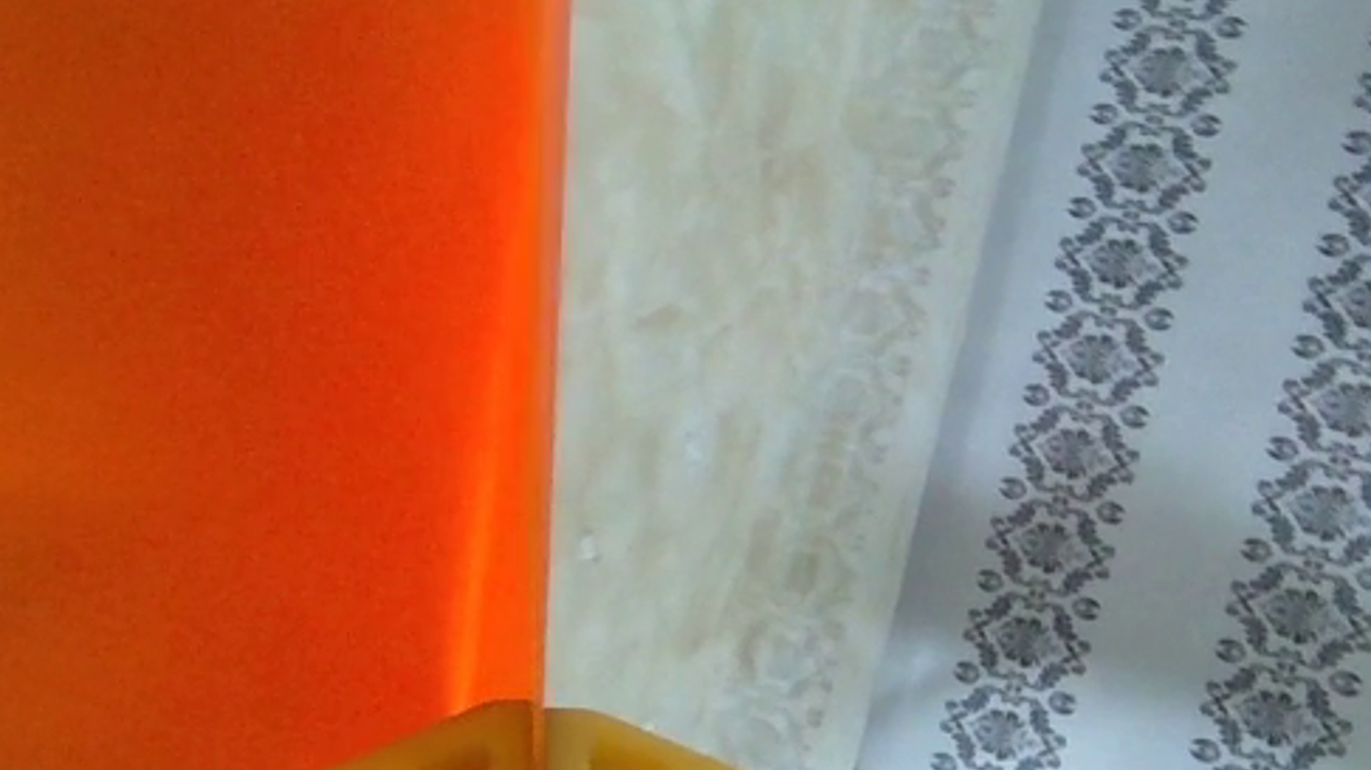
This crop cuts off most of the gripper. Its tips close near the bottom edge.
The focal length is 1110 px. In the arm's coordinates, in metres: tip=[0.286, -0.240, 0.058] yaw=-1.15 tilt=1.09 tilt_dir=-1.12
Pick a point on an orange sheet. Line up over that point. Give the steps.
Orange sheet: pixel (139, 167)
Spot straight below the gripper: (172, 617)
Error right in the image ≈ 0.005 m (measured parallel to the ground, though from here the point appears left of the landing spot)
Error up in the image ≈ 0.045 m
Image right, in the arm's axes = (cos(yaw), sin(yaw)) = (cos(-1.15), sin(-1.15)) = (0.408, -0.913)
Image up, in the arm's axes = (-sin(yaw), cos(yaw)) = (0.913, 0.408)
Move = error right · image right + error up · image up = 0.005 · (0.408, -0.913) + 0.045 · (0.913, 0.408) = (0.043, 0.014) m
Goal = tip + move = (0.286, -0.240) + (0.043, 0.014) = (0.329, -0.226) m
Length of the move = √(0.043² + 0.014²) = 0.045 m
Lined up to begin with (within 0.02 m)? 0.045 ≥ 0.02, so no
